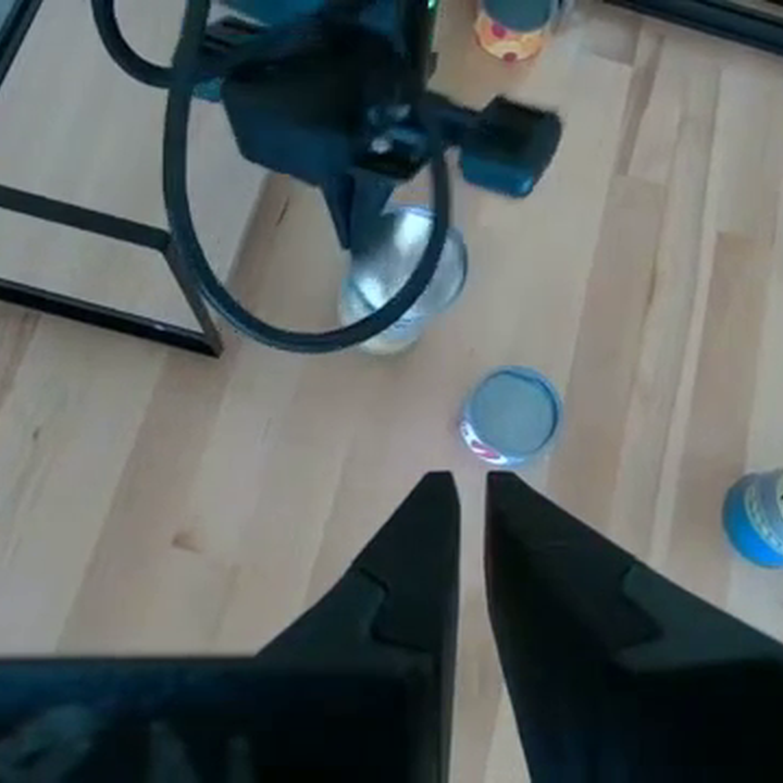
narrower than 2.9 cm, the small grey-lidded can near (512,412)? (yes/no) No.
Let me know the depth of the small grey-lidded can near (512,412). About 488 mm from the camera.
